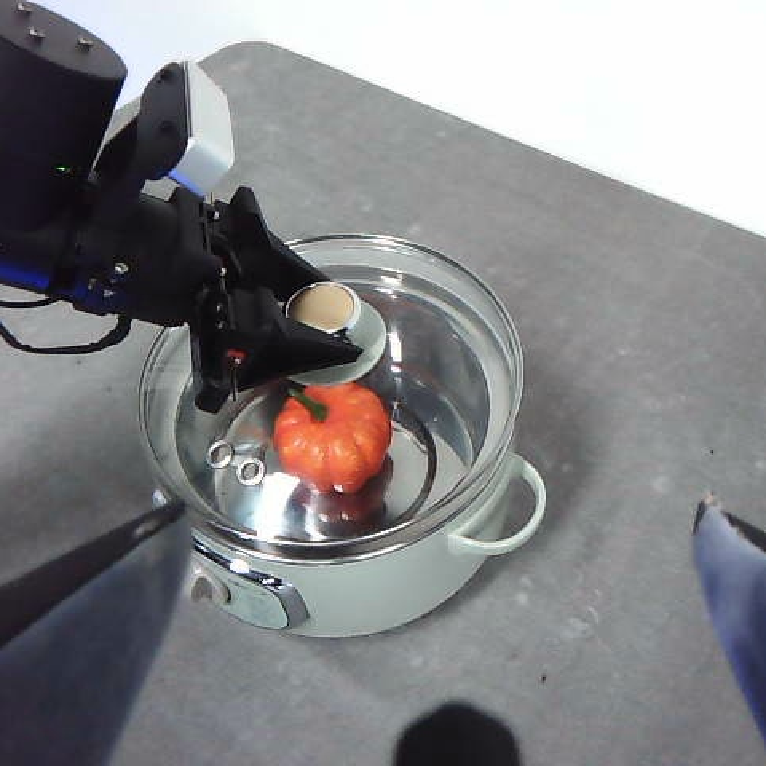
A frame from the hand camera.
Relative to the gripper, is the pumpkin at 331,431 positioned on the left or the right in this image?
left
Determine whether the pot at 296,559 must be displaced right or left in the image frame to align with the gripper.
right
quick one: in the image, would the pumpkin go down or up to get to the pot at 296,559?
down
